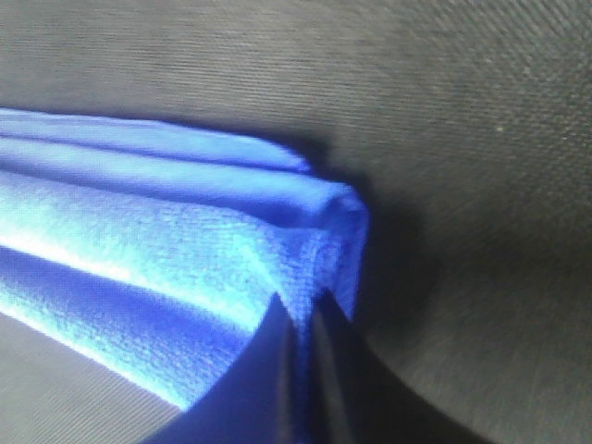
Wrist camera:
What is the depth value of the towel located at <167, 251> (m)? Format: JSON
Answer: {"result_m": 0.148}
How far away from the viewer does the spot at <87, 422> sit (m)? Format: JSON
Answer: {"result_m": 0.213}
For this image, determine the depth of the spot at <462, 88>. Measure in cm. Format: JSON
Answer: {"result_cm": 12.3}
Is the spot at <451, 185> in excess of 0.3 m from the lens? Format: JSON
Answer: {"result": false}
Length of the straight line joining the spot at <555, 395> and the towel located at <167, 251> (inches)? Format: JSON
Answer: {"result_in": 4.7}
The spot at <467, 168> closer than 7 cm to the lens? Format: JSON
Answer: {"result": false}
